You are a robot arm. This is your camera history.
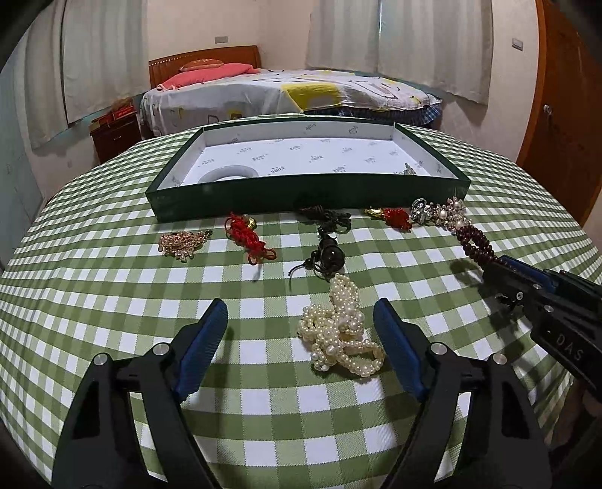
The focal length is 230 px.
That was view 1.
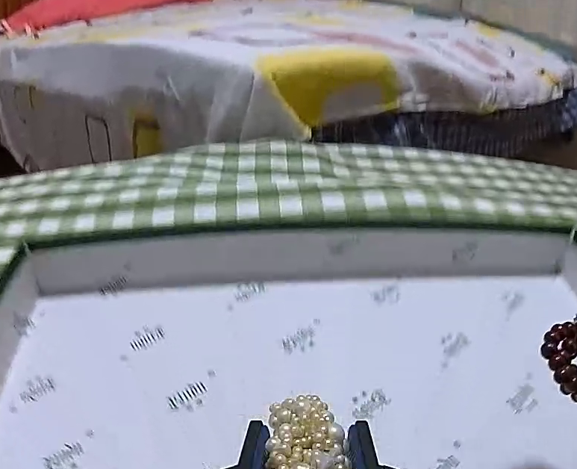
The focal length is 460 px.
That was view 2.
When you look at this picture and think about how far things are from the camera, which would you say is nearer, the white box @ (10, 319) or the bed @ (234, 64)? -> the white box
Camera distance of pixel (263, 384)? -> ~18.8 centimetres
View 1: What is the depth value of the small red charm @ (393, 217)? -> ~18.8 centimetres
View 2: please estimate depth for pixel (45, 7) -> ~162.6 centimetres
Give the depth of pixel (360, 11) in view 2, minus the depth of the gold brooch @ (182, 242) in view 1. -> 119.9 centimetres
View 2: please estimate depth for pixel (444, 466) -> ~15.3 centimetres
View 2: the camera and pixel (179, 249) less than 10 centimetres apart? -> nope
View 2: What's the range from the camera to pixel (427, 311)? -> ~23.0 centimetres
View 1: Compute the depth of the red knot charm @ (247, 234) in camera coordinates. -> ~16.8 centimetres
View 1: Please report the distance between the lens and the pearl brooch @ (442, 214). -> ~19.0 centimetres
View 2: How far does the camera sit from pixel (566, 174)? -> ~49.5 centimetres
